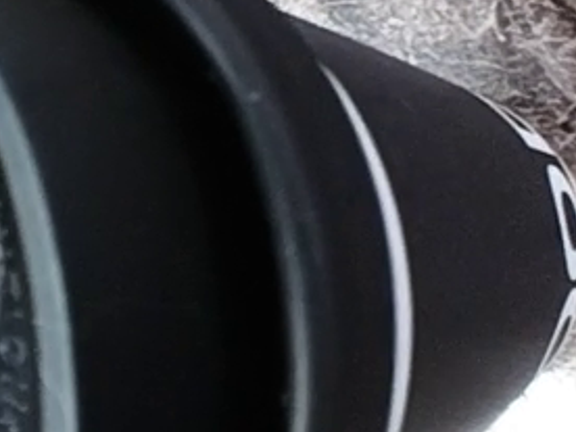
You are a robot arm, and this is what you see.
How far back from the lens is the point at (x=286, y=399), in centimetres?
Roughly 4.6 centimetres.
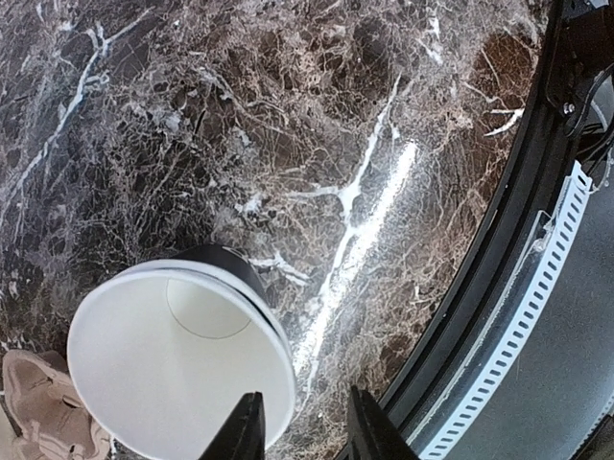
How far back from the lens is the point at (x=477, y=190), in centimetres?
Roughly 23.9 centimetres.
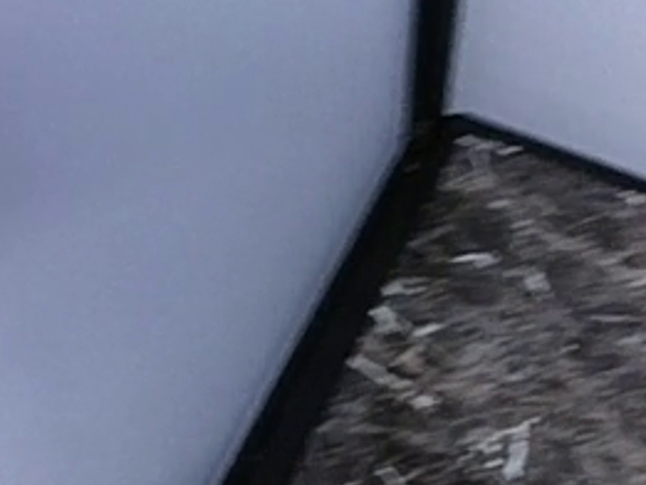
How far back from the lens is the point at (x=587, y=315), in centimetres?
Roughly 60.9 centimetres.
